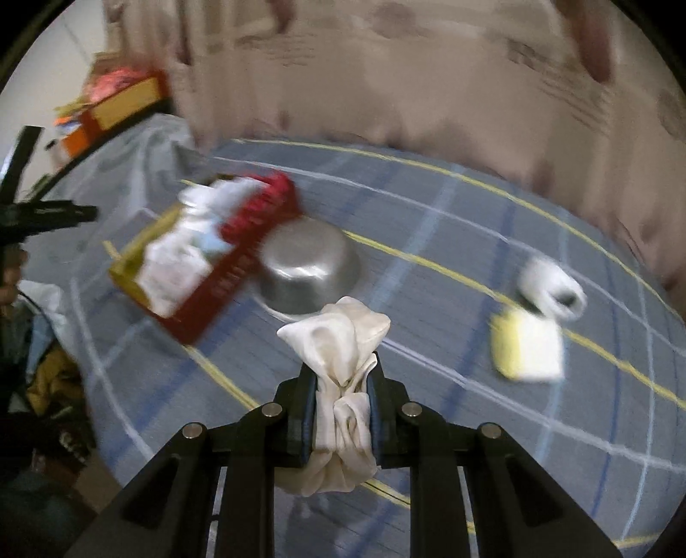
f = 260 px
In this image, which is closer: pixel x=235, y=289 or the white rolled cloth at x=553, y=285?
The white rolled cloth at x=553, y=285.
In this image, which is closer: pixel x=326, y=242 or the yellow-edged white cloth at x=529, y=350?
The yellow-edged white cloth at x=529, y=350.
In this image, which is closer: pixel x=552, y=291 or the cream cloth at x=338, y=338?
The cream cloth at x=338, y=338.
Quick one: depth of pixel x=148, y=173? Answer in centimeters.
67.8 cm.
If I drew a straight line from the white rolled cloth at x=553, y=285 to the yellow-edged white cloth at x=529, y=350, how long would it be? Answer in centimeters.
7.4 cm.
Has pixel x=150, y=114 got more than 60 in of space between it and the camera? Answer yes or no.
No.
